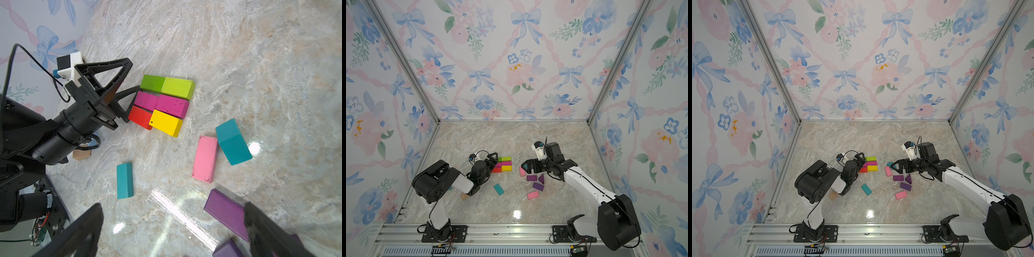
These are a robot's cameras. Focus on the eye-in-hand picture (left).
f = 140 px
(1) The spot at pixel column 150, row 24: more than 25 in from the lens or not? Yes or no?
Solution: No
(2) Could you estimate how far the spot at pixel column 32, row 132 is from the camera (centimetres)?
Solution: 20.3 cm
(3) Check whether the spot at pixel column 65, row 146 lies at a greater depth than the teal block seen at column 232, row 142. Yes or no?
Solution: Yes
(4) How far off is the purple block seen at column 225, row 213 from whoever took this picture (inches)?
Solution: 7.1 in
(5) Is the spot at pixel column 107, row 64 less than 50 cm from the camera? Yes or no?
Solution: Yes
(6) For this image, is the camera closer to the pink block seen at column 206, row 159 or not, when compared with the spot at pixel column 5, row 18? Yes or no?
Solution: Yes
